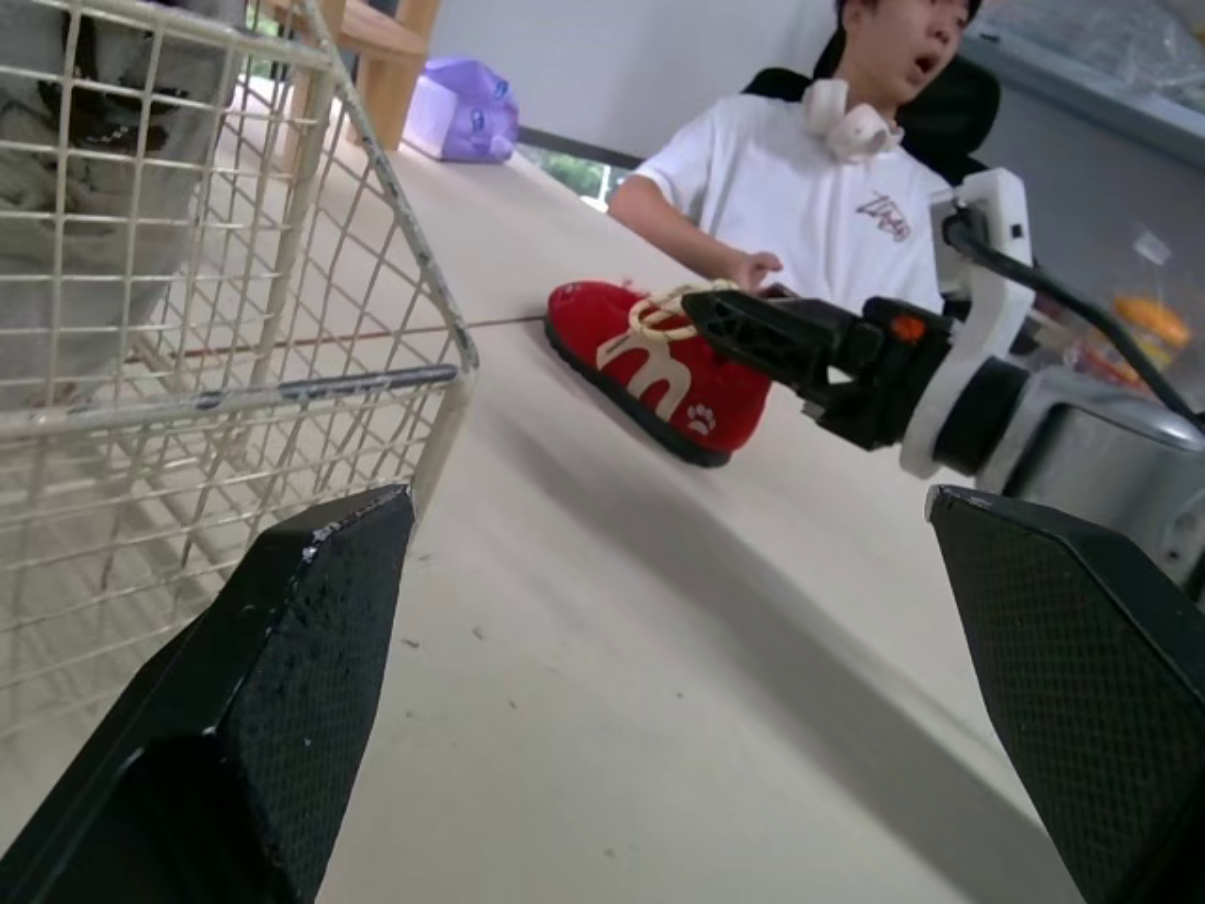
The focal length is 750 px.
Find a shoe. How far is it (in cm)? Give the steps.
Pixel: (633, 343)
Edges: (580, 283), (752, 433)
Size in the image = sqrt((752 - 580)**2 + (433 - 283)**2) = 228 px
Physical size ~ 12.5 cm
Depth = focal length * physical size / size in the image = 750 * 12.5 / 228 = 41.1 cm
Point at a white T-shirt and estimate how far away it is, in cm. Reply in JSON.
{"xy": [759, 183], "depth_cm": 96.7}
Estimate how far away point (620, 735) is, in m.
0.220
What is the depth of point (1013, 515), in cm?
8.1
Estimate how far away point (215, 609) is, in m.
0.066
